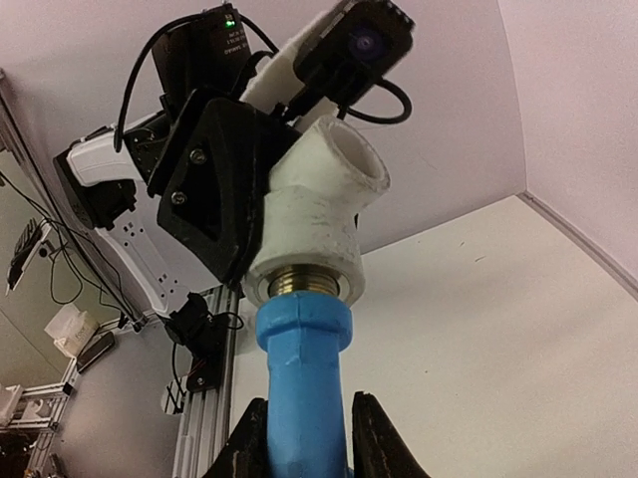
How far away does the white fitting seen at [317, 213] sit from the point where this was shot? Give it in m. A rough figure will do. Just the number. 0.11
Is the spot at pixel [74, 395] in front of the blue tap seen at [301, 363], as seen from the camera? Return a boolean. False
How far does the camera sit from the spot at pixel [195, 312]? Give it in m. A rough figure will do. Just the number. 0.59
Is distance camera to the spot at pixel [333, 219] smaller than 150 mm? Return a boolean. True
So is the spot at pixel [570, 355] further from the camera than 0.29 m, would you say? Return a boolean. True
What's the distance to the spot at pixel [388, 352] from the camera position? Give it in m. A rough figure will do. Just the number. 0.52
